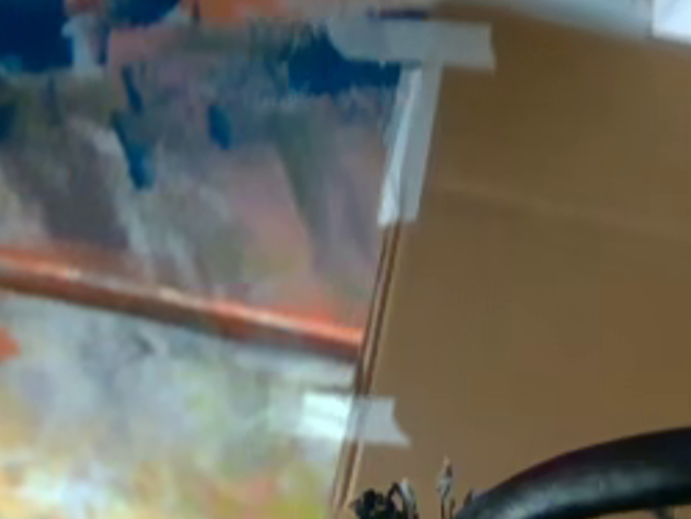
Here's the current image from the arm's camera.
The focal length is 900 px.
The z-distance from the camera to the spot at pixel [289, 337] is 42 in.
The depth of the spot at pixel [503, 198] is 41 in.
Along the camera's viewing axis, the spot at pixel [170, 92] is 42 in out.
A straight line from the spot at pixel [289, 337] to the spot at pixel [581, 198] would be 15 in long.
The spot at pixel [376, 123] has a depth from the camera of 42 in.
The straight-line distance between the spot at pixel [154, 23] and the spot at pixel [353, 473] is 23 in.
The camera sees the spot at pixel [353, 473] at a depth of 41 in.
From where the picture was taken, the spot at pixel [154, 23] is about 43 in away.
